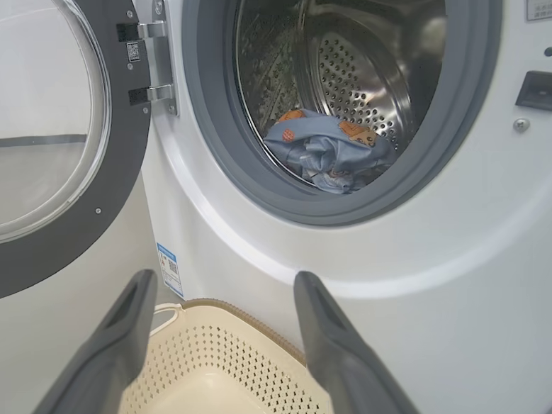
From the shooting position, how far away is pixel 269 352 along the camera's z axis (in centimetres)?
49.5

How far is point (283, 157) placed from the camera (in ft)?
1.693

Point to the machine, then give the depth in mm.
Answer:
[541, 253], 270 mm

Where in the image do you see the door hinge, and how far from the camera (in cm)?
[155, 54], 47.3 cm

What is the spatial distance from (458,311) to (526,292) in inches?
2.14

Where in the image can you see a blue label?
(169, 267)

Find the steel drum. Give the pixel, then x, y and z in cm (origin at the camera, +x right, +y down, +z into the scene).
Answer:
[364, 62], at (16.1, -27.2, 73.8)

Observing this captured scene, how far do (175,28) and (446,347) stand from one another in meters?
0.476

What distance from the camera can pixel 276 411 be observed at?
1.666ft

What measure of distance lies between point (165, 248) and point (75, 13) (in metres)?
0.409

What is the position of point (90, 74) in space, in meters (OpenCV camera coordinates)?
(-0.235, -0.170, 0.427)

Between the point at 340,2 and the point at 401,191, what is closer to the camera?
the point at 401,191

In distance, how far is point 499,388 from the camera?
0.317 metres

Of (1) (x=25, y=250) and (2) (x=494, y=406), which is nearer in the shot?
(2) (x=494, y=406)

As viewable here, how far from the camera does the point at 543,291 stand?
27.5 centimetres

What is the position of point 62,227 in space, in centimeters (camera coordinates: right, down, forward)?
(-29.0, 2.5, 43.0)

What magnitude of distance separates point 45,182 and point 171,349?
31.7 centimetres

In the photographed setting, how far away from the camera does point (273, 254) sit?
1.586 ft

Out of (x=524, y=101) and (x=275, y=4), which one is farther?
(x=275, y=4)

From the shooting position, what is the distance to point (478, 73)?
27.8 cm

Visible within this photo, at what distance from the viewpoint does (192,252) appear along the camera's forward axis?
599 mm

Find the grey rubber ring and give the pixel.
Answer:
[215, 147]
